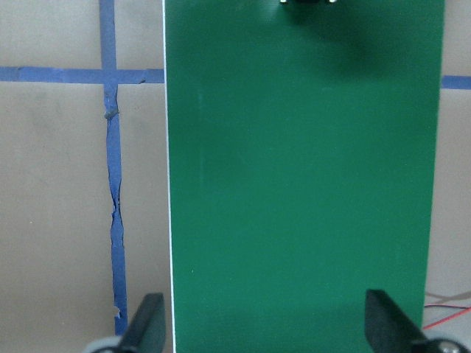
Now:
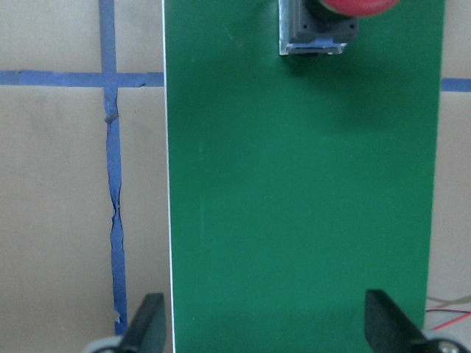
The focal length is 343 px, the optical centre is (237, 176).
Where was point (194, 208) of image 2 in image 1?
[194, 203]
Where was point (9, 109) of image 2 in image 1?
[9, 105]
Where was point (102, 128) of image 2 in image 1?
[102, 125]
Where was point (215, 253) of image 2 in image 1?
[215, 249]
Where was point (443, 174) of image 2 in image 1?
[442, 170]
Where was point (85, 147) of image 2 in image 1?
[85, 143]
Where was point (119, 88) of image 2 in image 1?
[119, 85]
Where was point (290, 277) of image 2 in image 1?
[290, 272]
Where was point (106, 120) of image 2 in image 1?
[106, 116]
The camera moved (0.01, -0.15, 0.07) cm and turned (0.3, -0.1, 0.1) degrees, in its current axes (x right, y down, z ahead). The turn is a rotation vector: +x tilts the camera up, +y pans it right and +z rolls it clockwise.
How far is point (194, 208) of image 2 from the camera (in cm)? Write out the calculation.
Match in image 1: (194, 203)
Lens distortion: small
Without the rotation = (194, 203) rotated by (-0.3, 0.1, -0.1) degrees = (195, 205)
Parallax in y = 205 - 208 = -3 px, too small to triangulate
Depth ≈ 18.7 cm
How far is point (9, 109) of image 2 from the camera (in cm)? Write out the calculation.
Match in image 1: (9, 105)
Lens distortion: small
Without the rotation = (9, 105) rotated by (-0.3, 0.1, -0.1) degrees = (10, 107)
Parallax in y = 107 - 109 = -2 px, too small to triangulate
Depth ≈ 24.2 cm
